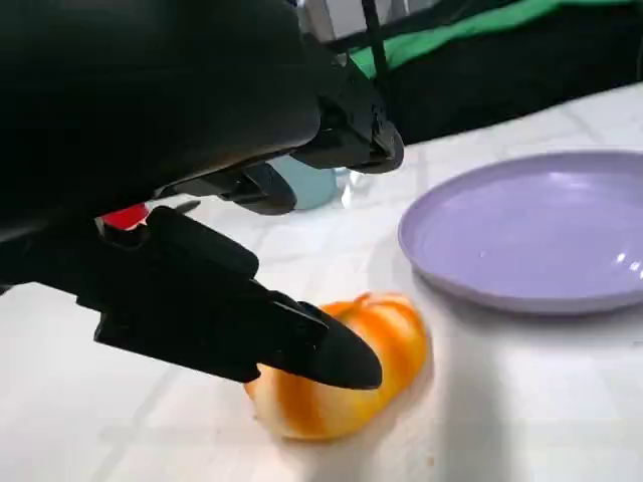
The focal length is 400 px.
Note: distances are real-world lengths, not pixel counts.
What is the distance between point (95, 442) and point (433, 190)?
0.316m

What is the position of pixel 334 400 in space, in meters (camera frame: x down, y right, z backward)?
(0.074, 0.003, -0.184)

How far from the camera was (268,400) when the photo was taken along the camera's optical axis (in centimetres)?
19.1

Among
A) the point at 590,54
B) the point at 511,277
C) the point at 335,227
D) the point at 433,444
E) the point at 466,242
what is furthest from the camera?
the point at 590,54

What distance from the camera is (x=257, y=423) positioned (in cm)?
22.5

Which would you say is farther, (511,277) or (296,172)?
(296,172)

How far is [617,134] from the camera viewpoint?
40.1 centimetres

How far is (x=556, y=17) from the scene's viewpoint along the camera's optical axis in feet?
2.200

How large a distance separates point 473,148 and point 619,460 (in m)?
0.404

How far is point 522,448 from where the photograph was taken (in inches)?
6.60

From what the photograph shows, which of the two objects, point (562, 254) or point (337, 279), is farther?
point (337, 279)

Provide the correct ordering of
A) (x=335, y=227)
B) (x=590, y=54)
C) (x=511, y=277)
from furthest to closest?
(x=590, y=54) > (x=335, y=227) > (x=511, y=277)

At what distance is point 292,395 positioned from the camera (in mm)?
185

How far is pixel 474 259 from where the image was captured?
28.8cm

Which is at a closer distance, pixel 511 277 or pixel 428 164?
pixel 511 277

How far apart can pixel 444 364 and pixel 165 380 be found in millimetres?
197

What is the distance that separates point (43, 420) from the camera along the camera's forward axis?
0.944 ft

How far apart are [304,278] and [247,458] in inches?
6.51

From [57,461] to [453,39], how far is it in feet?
2.742

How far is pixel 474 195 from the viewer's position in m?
0.353

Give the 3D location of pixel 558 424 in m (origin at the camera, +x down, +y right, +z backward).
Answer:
(0.080, 0.102, -0.172)

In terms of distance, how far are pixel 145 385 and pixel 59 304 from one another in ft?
0.871

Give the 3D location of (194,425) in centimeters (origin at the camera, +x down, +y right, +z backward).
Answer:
(11.1, -8.0, -23.9)
